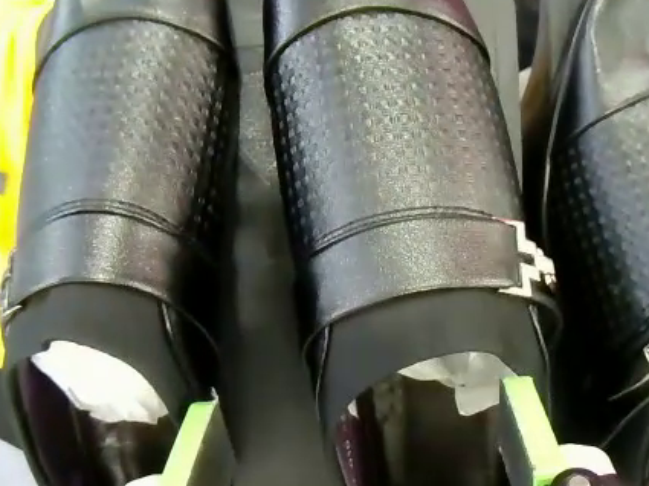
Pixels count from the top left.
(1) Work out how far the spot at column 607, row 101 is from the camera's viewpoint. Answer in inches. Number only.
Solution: 7.4
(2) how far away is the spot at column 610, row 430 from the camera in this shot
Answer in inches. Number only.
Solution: 6.9
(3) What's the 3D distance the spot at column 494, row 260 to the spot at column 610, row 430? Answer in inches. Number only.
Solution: 3.7
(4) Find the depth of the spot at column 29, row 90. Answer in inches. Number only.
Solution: 20.0
